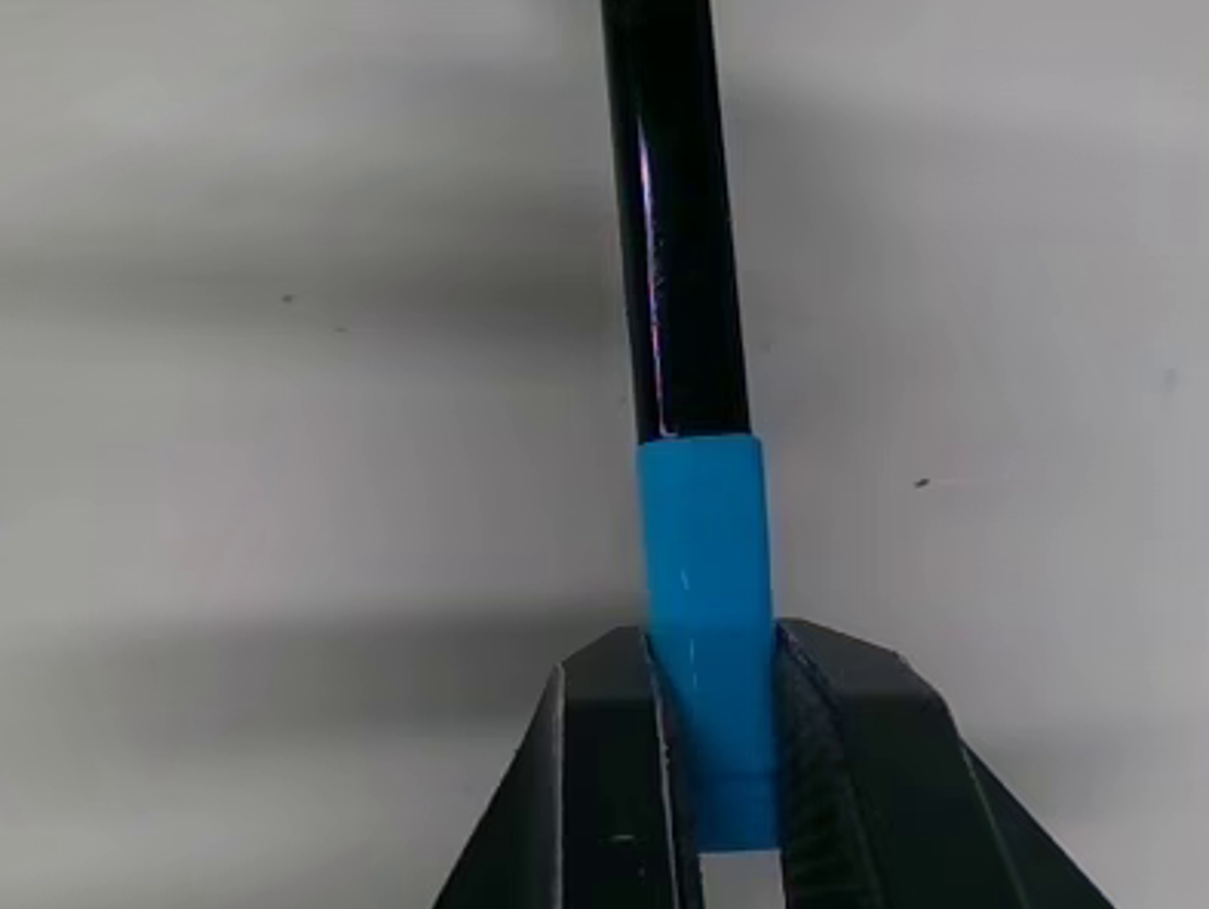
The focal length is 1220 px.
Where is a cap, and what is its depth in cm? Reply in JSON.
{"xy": [701, 575], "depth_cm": 9.4}
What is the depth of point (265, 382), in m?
0.15
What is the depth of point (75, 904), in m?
0.13
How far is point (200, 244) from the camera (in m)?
0.15
